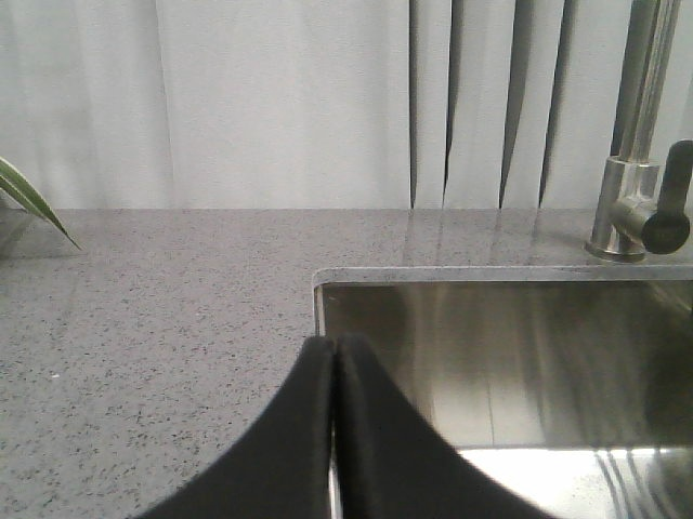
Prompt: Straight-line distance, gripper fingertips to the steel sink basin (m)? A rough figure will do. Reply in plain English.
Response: The steel sink basin is 0.41 m away.

